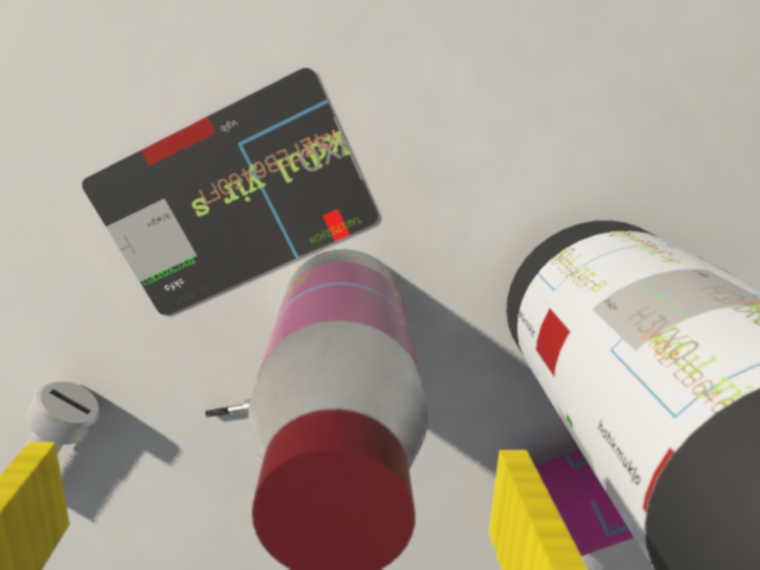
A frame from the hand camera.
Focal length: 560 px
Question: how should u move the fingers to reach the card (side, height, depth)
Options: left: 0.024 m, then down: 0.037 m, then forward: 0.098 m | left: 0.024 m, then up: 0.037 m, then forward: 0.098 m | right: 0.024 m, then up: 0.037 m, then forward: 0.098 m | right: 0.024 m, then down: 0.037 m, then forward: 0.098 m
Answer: left: 0.024 m, then up: 0.037 m, then forward: 0.098 m

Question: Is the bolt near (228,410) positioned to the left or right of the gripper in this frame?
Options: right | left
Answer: left

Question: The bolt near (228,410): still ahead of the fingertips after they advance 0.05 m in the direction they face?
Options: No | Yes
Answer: Yes

